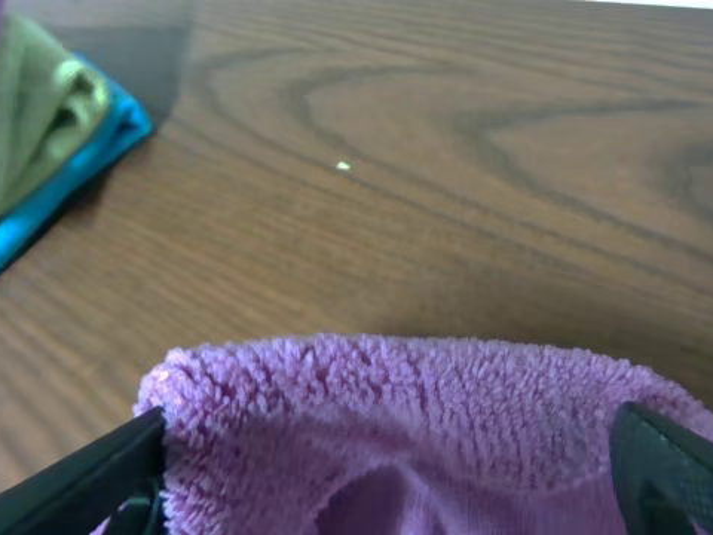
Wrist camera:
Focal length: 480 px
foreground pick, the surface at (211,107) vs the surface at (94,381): The surface at (94,381)
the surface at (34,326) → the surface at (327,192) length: 16.7 centimetres
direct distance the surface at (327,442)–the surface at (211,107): 25.8 centimetres
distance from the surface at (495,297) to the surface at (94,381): 18.6 centimetres
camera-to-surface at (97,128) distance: 28.7 centimetres
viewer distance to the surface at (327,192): 24.2 centimetres
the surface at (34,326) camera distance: 26.0 centimetres
